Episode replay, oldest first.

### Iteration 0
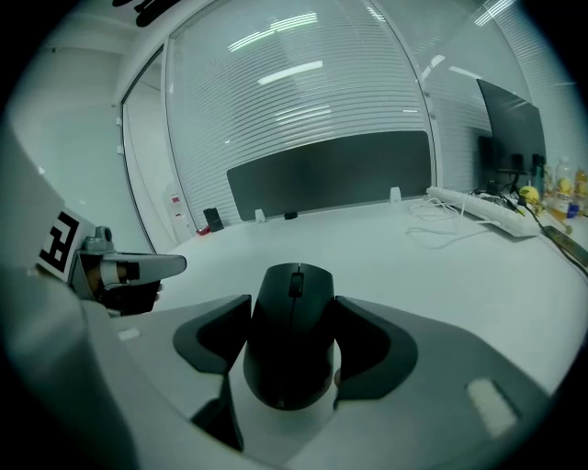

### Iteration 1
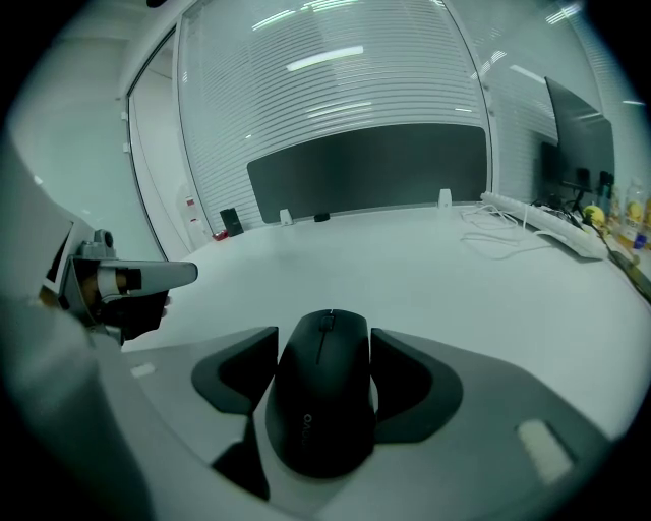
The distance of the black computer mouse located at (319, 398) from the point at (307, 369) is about 18 millimeters.
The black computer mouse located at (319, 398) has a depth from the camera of 66 millimeters.
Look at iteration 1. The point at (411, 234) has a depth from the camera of 273 millimeters.
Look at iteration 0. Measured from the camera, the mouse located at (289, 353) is 71 millimeters away.
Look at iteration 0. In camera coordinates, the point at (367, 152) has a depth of 393 millimeters.
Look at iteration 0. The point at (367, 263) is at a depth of 197 millimeters.
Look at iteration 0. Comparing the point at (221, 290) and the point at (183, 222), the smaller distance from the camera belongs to the point at (221, 290).
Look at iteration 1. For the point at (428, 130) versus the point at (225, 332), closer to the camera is the point at (225, 332).
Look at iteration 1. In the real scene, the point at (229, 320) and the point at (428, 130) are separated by 604 millimeters, point to point.
